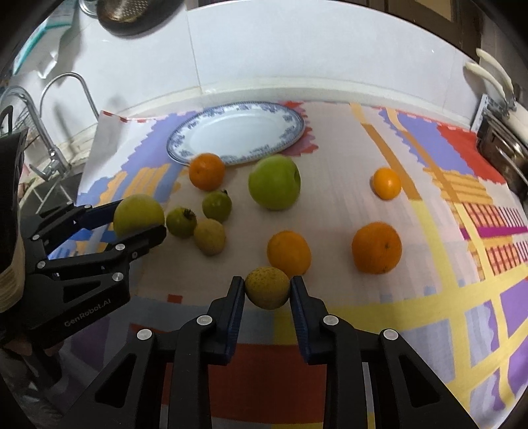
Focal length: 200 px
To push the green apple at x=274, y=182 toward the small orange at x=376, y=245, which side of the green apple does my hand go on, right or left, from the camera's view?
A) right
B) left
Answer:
B
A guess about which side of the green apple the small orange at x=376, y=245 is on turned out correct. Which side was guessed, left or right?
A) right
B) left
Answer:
A
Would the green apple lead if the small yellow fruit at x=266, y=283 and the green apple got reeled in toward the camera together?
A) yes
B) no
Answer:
B
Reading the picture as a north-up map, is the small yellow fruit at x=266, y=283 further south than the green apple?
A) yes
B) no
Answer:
A
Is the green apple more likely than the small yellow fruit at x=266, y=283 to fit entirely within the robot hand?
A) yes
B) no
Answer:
B
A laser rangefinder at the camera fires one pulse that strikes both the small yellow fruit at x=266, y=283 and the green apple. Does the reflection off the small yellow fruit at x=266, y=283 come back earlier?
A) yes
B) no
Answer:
A
